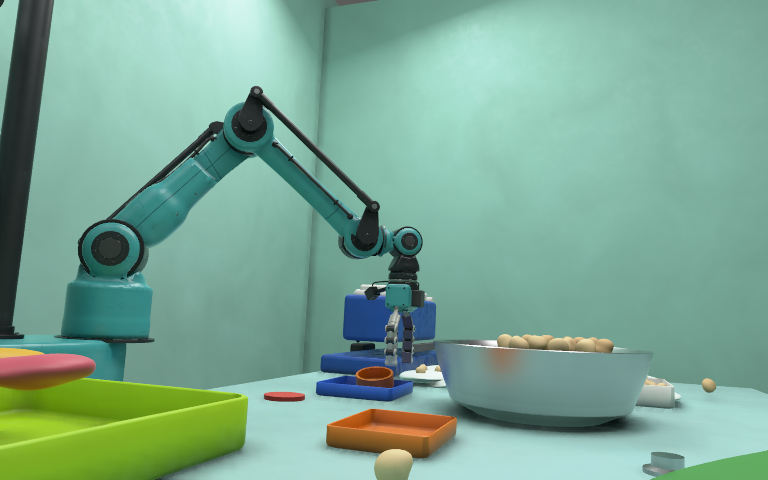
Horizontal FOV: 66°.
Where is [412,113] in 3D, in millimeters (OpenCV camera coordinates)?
(129, -575, 2664)

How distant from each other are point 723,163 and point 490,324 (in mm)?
1076

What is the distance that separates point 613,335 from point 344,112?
1.54 m

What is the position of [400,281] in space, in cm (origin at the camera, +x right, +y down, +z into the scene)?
(3.5, 8.9, 125.1)

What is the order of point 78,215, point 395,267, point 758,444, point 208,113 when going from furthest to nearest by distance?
1. point 208,113
2. point 78,215
3. point 395,267
4. point 758,444

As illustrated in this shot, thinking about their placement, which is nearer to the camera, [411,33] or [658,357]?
[658,357]

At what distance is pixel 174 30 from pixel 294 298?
1.21m

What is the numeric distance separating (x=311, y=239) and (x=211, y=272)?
0.77m

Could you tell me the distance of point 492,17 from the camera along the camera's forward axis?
2.60 metres

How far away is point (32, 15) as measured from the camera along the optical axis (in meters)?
1.00

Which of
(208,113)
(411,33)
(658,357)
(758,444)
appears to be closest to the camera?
(758,444)

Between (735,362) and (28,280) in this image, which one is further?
(735,362)

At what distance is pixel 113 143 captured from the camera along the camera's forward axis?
5.295ft

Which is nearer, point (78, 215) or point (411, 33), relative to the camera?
point (78, 215)

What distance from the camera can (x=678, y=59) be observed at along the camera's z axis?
2317 millimetres

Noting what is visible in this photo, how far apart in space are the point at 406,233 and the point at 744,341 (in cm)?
156.0

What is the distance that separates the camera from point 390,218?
103.48 inches

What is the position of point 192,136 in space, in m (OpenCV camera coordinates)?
(-0.631, -0.341, 1.933)

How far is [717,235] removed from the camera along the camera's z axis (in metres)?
2.19

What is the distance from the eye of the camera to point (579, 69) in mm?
2441

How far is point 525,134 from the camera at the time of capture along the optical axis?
247.8 cm

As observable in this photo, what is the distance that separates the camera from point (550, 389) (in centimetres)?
87.7

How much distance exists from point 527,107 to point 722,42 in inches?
30.04
